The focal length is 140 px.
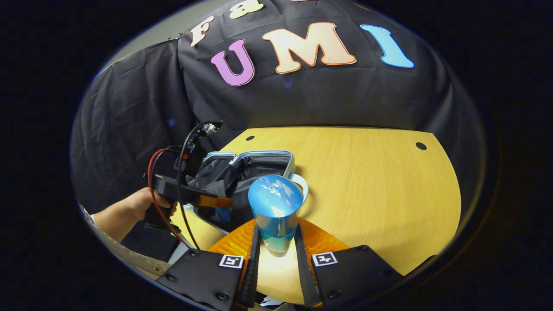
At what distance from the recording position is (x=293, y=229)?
9.4 cm

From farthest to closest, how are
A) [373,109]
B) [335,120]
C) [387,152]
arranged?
1. [335,120]
2. [373,109]
3. [387,152]

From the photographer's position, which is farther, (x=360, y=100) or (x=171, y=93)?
(x=171, y=93)

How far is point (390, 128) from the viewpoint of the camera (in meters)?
0.515

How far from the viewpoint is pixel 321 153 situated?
51.9 cm

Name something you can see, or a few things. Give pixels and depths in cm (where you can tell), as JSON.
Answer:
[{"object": "red cable", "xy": [150, 176]}, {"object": "blue bottle", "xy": [275, 211], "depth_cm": 7.3}]

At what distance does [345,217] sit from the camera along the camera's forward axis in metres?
0.288

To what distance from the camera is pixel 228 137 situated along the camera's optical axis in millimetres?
1013

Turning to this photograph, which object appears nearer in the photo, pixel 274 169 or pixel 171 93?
pixel 274 169

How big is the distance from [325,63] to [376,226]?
2.317 feet

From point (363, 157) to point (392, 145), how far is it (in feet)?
0.592

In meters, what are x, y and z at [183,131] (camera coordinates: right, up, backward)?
(-0.678, 0.231, -0.828)

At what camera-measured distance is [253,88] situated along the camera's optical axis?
2.220 feet

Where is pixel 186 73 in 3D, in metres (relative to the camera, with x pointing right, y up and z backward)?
(-0.723, 0.785, -0.719)

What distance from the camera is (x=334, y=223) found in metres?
0.285

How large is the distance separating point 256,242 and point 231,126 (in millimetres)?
1002

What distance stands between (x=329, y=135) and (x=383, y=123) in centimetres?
31.2

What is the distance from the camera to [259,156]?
50.4cm
